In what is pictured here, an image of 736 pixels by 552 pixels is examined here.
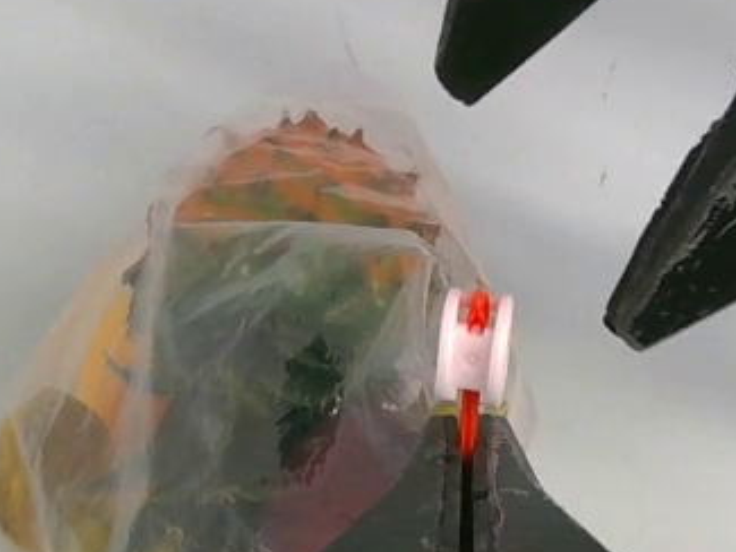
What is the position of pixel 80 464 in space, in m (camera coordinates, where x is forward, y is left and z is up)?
(0.339, 0.107, -0.071)

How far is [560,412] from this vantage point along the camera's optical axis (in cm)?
39.6

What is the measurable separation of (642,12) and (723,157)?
0.38 meters

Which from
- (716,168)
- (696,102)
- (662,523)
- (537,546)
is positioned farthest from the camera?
(696,102)

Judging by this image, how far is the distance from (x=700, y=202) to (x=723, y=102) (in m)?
0.37

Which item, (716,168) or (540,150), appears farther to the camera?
(540,150)

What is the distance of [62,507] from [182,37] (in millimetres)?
227

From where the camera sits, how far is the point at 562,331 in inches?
16.06

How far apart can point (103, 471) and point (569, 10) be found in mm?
236

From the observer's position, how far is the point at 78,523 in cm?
33.3

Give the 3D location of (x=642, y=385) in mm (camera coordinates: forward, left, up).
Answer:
(403, -129, -51)

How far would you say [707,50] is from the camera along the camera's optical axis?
46.2 centimetres

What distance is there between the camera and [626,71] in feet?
1.49

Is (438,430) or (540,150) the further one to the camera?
(540,150)

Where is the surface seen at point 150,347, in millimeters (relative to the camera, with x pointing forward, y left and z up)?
(336, 80, -26)

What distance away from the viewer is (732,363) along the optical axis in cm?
41.0

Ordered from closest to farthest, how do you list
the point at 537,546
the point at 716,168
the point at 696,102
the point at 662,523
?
1. the point at 537,546
2. the point at 716,168
3. the point at 662,523
4. the point at 696,102

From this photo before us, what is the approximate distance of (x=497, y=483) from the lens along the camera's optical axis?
108 millimetres

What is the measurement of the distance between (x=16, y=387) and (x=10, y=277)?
0.161 feet

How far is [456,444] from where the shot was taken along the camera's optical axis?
126 millimetres

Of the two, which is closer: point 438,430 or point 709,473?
point 438,430

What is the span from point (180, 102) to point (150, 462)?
0.18 meters

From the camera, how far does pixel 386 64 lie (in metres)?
0.44
